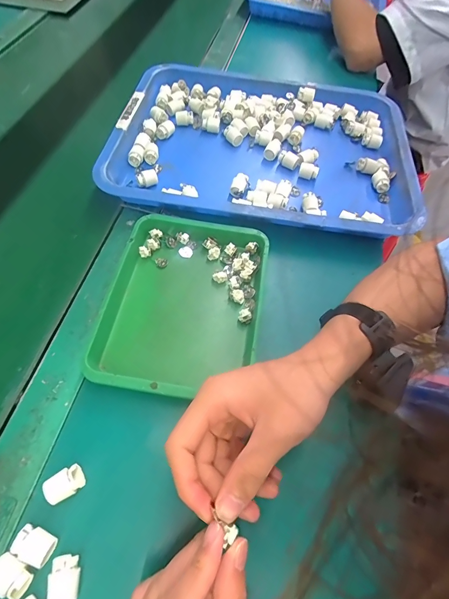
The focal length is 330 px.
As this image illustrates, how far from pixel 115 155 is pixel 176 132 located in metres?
0.128

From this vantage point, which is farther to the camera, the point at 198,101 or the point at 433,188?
the point at 433,188

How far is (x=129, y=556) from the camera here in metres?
0.268

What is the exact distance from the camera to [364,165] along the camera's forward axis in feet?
1.605

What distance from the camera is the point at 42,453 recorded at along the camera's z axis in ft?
0.969

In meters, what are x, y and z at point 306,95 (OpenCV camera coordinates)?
(0.137, -0.340, 0.554)

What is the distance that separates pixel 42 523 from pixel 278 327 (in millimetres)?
269

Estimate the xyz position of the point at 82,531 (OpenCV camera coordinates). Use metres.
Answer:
(-0.115, 0.187, 0.268)

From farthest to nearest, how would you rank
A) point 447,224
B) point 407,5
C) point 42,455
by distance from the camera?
point 447,224, point 407,5, point 42,455

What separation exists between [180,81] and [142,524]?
0.613m

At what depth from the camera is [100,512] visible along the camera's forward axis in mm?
278

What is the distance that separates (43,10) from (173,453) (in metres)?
0.934

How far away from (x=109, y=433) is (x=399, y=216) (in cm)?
43.9

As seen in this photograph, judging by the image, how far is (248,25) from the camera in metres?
0.756

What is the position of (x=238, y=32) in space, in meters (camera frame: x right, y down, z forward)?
(0.032, -0.590, 0.732)

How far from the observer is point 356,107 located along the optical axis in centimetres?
55.2

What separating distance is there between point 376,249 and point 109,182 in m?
0.355

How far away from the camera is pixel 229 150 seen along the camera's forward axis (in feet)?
1.675

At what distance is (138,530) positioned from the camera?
27.9 cm

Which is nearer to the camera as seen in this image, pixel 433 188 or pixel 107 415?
pixel 107 415

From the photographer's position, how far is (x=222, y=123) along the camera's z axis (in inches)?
20.62

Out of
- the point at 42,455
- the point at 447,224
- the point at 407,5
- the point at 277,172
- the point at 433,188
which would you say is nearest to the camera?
the point at 42,455

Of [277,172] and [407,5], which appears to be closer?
[277,172]
